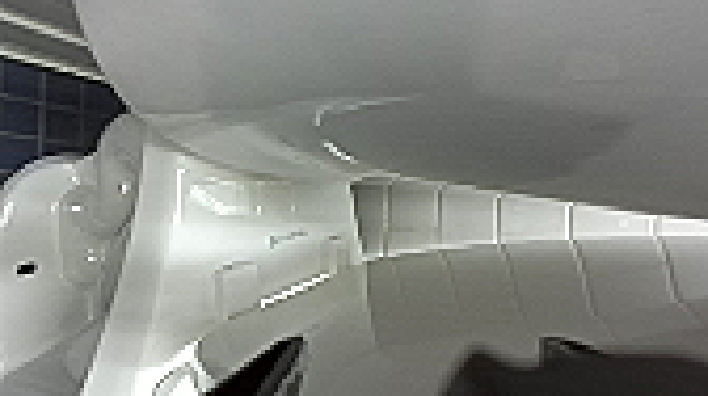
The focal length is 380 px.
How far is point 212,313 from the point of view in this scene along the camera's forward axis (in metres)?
0.29

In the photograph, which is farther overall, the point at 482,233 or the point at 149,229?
the point at 482,233

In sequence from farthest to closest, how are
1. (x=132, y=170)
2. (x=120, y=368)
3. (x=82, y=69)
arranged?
(x=82, y=69) > (x=132, y=170) > (x=120, y=368)

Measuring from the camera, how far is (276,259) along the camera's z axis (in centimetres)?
35.5

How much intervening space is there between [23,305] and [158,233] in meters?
0.41

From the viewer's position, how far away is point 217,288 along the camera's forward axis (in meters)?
0.30

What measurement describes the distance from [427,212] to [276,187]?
29.1cm

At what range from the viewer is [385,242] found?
0.61 metres

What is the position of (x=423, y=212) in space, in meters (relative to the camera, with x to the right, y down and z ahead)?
(0.115, 0.007, 0.577)

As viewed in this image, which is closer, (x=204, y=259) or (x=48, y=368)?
(x=204, y=259)

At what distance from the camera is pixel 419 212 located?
580 mm

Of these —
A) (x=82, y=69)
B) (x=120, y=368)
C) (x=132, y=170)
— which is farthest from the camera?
(x=82, y=69)

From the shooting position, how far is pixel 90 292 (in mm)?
576

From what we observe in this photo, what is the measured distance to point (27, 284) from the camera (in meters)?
0.52

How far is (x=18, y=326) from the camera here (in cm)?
51.2

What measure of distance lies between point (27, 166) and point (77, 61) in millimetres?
174

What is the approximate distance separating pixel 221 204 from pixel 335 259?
17.4 cm

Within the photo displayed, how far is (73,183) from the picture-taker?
1.851 feet

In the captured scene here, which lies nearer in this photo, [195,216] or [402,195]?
[195,216]

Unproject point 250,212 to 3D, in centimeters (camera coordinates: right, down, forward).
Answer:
(-8.5, 0.4, 32.8)

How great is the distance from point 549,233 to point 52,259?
0.70 meters

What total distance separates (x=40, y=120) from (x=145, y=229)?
0.44 meters

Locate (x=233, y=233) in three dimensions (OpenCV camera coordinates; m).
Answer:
(-0.095, 0.021, 0.312)
